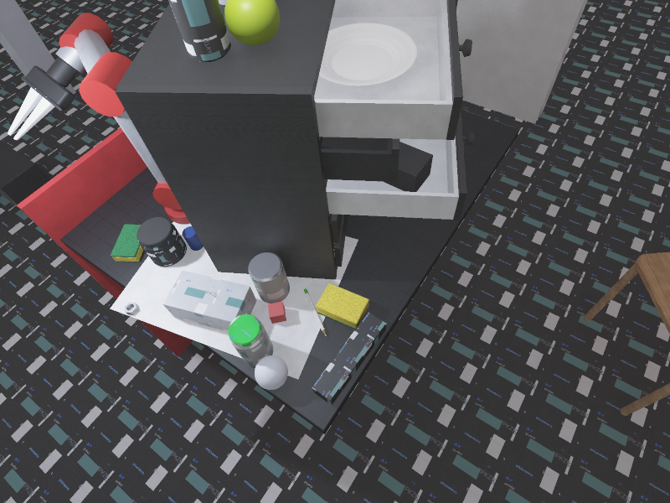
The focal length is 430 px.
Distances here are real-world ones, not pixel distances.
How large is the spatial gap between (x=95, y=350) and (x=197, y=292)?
4.172ft

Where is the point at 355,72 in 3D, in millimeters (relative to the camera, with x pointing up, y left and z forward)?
(318, -36, 761)

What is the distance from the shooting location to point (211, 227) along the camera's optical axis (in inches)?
34.87

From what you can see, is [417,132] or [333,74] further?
[333,74]

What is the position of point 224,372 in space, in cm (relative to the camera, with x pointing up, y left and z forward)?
(-50.8, 46.6, 179.7)

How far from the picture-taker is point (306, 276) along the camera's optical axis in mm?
1010

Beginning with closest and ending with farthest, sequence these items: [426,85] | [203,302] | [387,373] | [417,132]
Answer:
[417,132], [426,85], [203,302], [387,373]

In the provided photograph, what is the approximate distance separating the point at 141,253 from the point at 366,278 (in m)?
0.575

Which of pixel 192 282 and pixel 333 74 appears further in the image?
pixel 192 282

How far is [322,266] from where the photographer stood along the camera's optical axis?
0.963 metres

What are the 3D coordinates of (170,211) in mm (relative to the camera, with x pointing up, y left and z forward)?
(104, 429, 1116)

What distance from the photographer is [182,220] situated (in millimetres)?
1115

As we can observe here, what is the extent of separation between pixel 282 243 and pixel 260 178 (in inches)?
7.80

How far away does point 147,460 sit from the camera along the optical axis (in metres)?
1.626

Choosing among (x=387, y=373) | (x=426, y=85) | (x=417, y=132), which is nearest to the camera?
(x=417, y=132)

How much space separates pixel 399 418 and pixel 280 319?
36.67 inches

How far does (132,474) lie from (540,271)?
188.9cm

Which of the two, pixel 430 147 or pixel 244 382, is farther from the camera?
pixel 244 382

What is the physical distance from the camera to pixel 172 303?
0.924m

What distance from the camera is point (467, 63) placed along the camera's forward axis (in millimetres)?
2462

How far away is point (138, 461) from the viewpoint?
5.335 ft

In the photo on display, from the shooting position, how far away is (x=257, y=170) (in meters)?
0.726

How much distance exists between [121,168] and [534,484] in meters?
1.692
